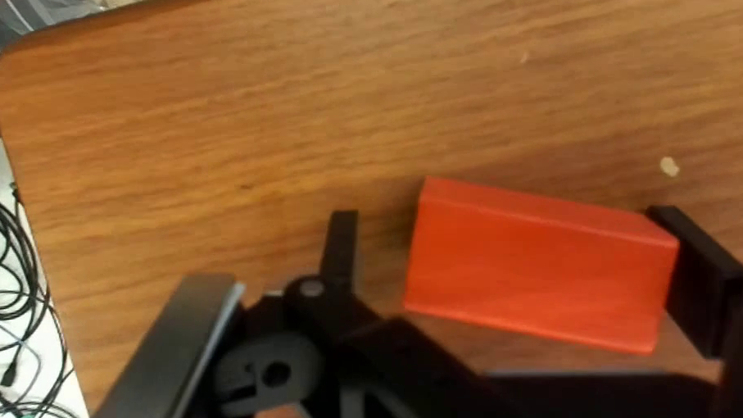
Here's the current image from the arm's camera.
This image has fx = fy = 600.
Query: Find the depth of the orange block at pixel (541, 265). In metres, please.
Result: 0.145 metres or so.
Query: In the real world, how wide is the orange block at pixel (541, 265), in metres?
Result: Approximately 0.034 metres.
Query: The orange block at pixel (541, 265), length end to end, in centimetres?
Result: Probably 6.1 centimetres.
